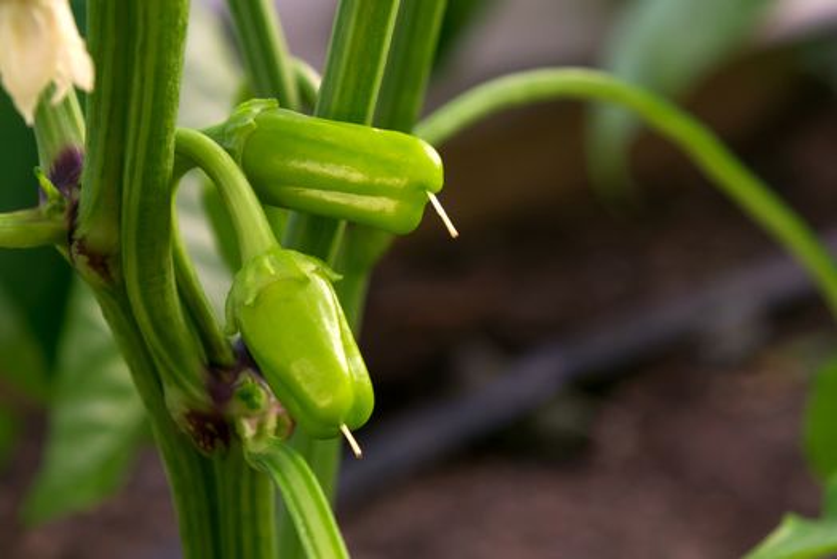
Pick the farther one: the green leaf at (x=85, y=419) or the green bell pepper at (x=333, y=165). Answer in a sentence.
The green leaf is further away.
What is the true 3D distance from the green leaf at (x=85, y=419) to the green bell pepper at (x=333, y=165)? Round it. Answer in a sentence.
They're about 0.25 meters apart.
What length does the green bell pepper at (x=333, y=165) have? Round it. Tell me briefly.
Looks like 0.04 meters.
